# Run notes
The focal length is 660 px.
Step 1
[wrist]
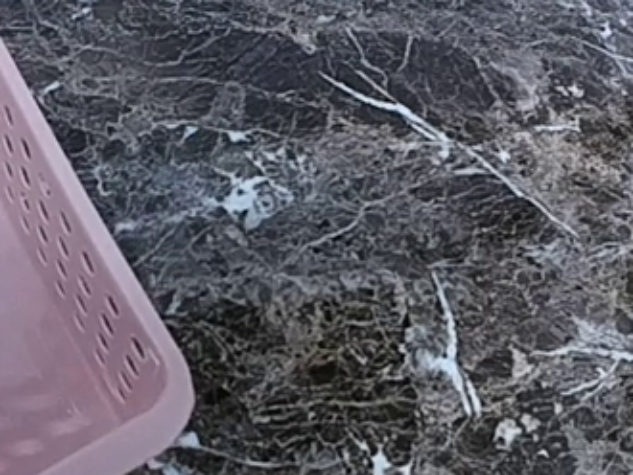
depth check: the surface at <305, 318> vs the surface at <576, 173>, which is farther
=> The surface at <576, 173> lies farther out.
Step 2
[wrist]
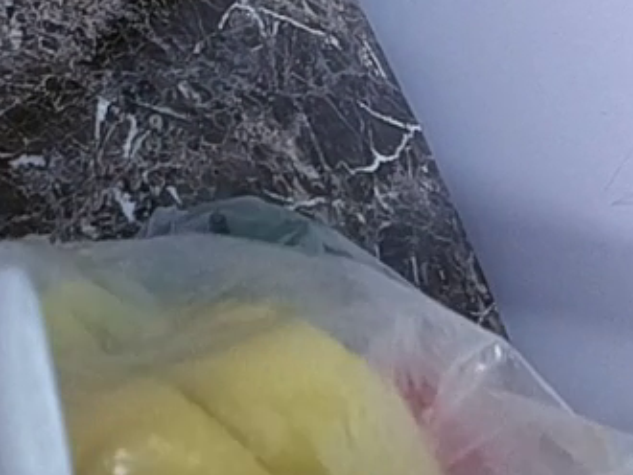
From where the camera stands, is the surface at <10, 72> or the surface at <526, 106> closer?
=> The surface at <10, 72> is closest.
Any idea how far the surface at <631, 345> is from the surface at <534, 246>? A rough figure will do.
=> roughly 6 inches
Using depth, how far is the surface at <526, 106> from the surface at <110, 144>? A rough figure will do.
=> I get 19 inches.
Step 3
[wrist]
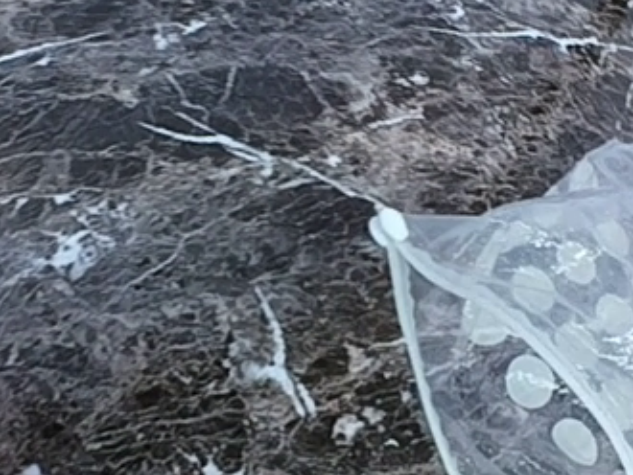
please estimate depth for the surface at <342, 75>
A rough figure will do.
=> Close to 17 inches.
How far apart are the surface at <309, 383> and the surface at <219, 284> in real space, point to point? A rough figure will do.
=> Around 3 inches, point to point.
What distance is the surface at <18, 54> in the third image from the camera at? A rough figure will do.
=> It's about 15 inches away.
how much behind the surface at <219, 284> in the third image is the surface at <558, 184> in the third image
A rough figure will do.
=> It's 4 inches farther away.
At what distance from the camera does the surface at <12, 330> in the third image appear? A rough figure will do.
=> Close to 11 inches.
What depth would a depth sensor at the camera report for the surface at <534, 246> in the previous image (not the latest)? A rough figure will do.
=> The depth is 25 inches.
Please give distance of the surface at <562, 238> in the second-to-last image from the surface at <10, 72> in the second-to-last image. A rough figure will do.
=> Looks like 21 inches.
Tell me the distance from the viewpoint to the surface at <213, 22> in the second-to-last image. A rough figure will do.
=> Approximately 15 inches.
